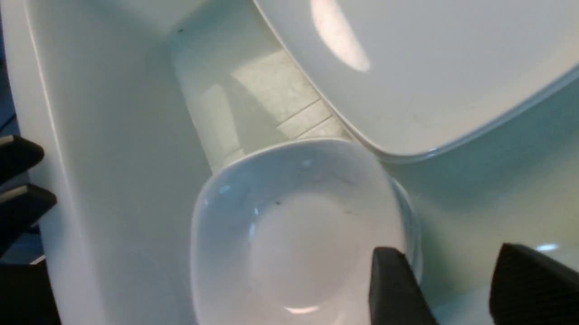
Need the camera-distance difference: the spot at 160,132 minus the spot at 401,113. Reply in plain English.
With the spot at 401,113 set to zero depth, the spot at 160,132 sits at 0.063 meters.
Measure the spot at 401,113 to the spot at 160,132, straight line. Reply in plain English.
The estimated distance from the spot at 160,132 to the spot at 401,113 is 0.189 meters.
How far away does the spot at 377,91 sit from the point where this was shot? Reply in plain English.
The estimated depth of the spot at 377,91 from the camera is 0.280 meters.
